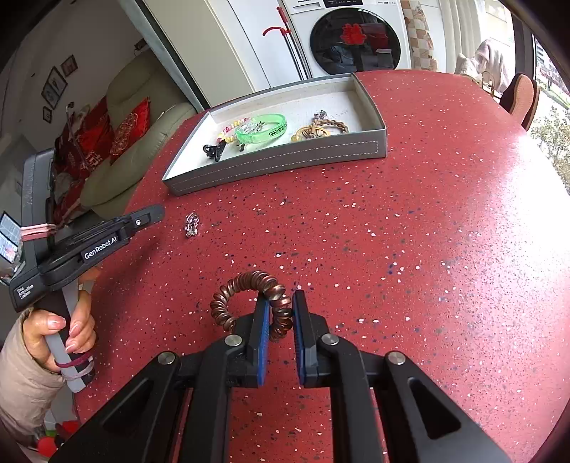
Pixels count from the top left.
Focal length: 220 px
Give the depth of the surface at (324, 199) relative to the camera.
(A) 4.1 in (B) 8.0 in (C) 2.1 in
B
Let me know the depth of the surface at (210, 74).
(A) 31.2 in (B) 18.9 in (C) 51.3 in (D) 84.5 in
A
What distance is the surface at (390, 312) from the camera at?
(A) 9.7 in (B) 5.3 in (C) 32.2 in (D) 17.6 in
B
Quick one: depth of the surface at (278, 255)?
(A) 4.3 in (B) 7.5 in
B
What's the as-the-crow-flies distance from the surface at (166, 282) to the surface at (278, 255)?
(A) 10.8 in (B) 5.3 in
B
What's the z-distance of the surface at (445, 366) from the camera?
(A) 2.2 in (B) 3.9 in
B
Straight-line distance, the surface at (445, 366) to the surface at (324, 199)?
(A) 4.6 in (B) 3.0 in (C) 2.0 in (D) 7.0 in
D
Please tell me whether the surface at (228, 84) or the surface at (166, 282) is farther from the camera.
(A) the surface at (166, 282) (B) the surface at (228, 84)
B
